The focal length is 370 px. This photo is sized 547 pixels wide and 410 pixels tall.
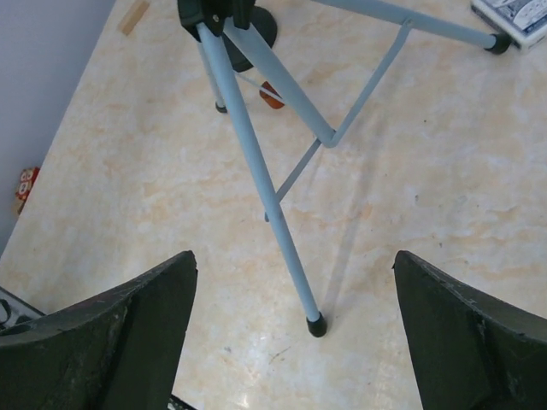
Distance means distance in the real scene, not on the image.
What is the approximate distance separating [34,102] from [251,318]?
2.224 ft

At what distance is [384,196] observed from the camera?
406mm

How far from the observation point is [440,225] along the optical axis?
0.366m

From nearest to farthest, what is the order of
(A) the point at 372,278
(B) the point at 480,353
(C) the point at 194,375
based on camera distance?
(B) the point at 480,353 < (A) the point at 372,278 < (C) the point at 194,375

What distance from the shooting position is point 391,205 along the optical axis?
398 millimetres

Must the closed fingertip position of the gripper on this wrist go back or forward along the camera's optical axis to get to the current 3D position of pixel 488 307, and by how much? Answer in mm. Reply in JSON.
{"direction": "back", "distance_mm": 64}

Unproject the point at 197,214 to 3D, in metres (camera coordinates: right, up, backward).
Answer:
(-0.106, -0.014, -0.533)

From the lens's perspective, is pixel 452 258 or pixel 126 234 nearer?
pixel 452 258

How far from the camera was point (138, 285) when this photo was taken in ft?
0.343

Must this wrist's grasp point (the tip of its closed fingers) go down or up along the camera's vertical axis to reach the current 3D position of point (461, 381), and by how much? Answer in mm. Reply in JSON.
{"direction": "down", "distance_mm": 21}

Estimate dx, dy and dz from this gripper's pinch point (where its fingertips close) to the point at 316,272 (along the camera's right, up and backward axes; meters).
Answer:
(0.041, -0.056, -0.270)

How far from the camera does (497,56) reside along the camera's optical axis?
38.7cm

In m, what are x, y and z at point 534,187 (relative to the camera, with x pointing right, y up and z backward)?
(0.251, 0.017, -0.333)

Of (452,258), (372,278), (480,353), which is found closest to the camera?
(480,353)

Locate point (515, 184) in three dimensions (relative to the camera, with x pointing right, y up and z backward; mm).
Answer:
(238, 20, -342)

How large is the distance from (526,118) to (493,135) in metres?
0.035

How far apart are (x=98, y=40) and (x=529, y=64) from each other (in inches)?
31.65

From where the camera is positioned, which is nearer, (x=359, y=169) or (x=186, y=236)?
(x=359, y=169)

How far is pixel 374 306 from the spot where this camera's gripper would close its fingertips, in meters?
0.261

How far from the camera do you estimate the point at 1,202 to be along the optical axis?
785 millimetres

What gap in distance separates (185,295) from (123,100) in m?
0.656

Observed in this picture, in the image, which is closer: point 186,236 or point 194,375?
point 194,375

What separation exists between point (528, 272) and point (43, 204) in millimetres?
786

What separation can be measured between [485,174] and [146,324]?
0.364 m

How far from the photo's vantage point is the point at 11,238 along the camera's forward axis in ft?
2.455

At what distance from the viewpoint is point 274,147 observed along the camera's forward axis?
0.501 m

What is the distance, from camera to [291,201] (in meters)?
0.463
